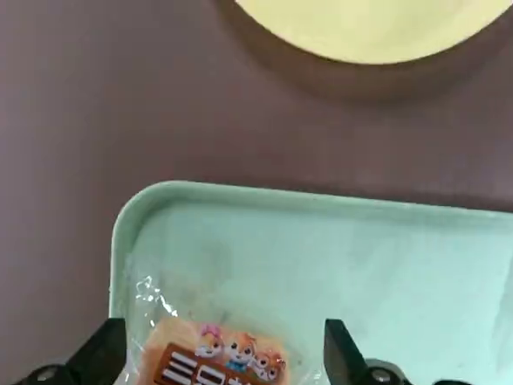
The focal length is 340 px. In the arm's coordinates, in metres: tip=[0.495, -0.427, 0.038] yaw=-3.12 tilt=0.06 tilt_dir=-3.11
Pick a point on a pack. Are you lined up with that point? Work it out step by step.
Pack: at (222, 374)
Spot straight below the gripper: (227, 324)
Gap right in the picture ≈ -0.002 m
Gap up in the picture ≈ -0.017 m
Picture right, in the arm's axes = (cos(yaw), sin(yaw)) = (cos(-3.12), sin(-3.12)) = (-1.000, -0.022)
Picture up, in the arm's axes = (-sin(yaw), cos(yaw)) = (0.022, -1.000)
Move = gap right * picture right + gap up * picture up = -0.002 * (-1.000, -0.022) + (-0.017) * (0.022, -1.000) = (0.002, 0.017) m
Goal = tip + move = (0.495, -0.427) + (0.002, 0.017) = (0.497, -0.410) m
Distance to move = sqrt(0.002^2 + 0.017^2) = 0.017 m
Lined up (within 0.02 m)? 0.017 < 0.02, so yes
